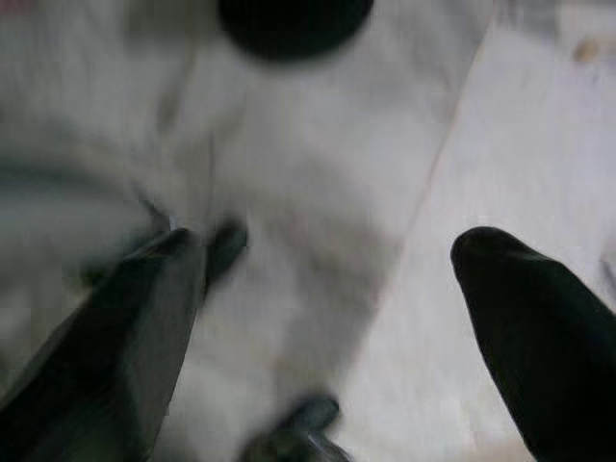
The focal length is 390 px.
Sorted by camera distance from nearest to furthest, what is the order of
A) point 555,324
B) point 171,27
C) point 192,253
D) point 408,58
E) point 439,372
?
point 555,324 < point 192,253 < point 439,372 < point 408,58 < point 171,27

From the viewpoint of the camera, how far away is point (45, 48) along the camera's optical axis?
0.865 m

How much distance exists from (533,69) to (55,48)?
97.4 centimetres

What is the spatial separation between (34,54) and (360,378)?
0.965m

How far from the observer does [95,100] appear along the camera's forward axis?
0.827 metres

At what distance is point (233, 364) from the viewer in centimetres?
63.2

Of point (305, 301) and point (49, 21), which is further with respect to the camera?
point (49, 21)

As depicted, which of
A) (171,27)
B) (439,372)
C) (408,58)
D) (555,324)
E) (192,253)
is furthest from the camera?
(171,27)

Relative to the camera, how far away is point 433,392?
0.592 m

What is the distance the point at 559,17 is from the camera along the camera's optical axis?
671 millimetres

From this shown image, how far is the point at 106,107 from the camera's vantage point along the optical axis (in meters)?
0.819

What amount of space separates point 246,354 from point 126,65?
2.142ft

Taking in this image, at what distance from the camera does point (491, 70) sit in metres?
0.667

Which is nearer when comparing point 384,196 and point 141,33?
point 384,196

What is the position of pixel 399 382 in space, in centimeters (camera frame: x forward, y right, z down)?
(60.0, 14.0, 23.7)

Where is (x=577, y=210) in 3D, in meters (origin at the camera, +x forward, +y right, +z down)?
(0.617, 0.426, -0.029)

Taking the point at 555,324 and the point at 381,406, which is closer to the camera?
the point at 555,324

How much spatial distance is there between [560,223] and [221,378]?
0.595 m

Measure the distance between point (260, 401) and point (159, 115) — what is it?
1.855 feet

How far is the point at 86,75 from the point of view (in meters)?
0.843

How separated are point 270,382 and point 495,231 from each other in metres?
0.590

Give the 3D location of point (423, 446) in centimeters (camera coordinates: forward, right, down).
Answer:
(58.2, 17.0, 32.5)

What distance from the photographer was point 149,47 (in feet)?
2.718
